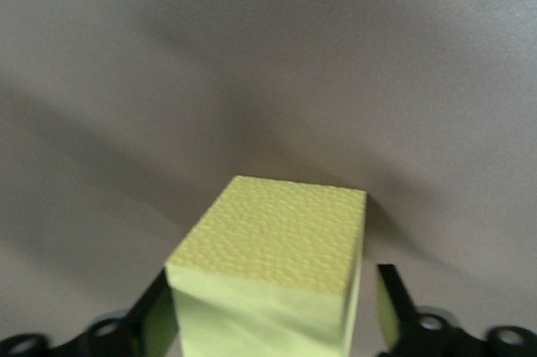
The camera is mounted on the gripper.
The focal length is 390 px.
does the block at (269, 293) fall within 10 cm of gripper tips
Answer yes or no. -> yes
